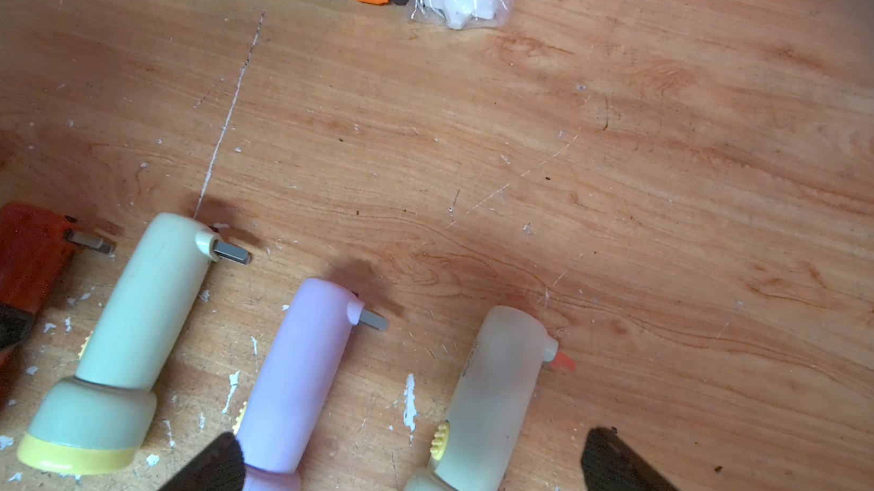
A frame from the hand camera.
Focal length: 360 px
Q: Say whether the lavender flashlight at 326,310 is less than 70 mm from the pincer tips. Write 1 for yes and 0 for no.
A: 0
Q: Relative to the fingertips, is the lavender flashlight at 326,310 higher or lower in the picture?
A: higher
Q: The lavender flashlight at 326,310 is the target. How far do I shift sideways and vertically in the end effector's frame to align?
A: 48 mm to the left, then 26 mm down
